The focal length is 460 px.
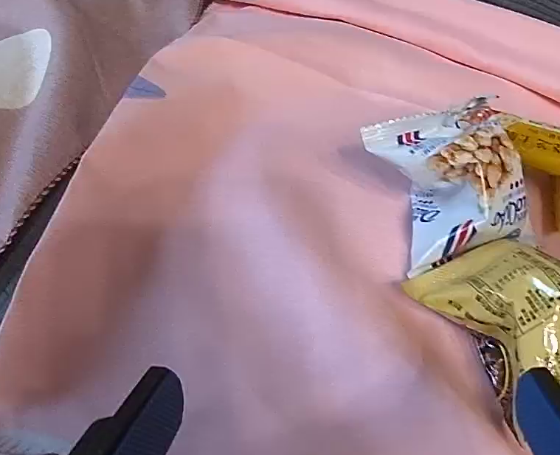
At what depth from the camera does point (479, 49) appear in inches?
10.91

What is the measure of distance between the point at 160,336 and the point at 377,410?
80 mm

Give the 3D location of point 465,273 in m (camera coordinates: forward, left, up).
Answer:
(0.166, -0.072, -0.018)

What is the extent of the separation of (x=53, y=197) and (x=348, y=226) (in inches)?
5.32

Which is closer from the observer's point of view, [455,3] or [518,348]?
[518,348]

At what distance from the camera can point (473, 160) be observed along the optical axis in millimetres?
160

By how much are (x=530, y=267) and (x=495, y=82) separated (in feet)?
0.60

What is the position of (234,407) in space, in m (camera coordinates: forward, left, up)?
(0.143, 0.017, -0.059)

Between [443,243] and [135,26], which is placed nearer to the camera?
[443,243]

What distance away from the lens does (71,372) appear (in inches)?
5.44

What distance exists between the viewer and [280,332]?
16.0 centimetres

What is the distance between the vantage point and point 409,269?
7.11 inches

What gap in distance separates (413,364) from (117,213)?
0.416 feet

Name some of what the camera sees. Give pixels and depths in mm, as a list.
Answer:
- yellow packet (538, 327): 134 mm

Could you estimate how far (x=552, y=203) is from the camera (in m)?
0.21

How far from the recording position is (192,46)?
234 millimetres

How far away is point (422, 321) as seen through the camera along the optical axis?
0.17 metres

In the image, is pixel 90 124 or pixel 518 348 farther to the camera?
pixel 90 124
